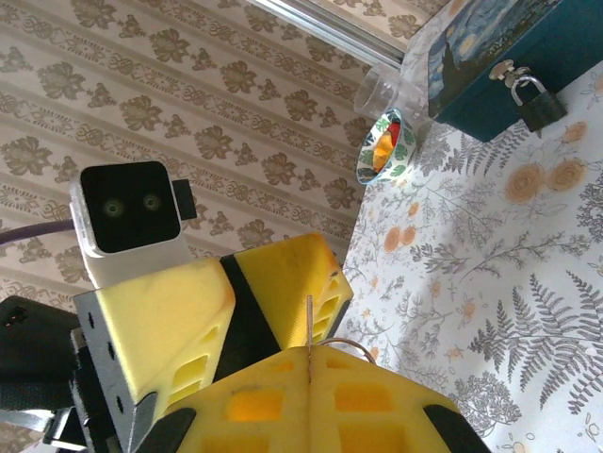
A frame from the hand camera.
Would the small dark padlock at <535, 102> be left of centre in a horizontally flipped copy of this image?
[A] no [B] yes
[B] yes
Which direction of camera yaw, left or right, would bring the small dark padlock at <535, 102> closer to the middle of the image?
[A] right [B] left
[A] right
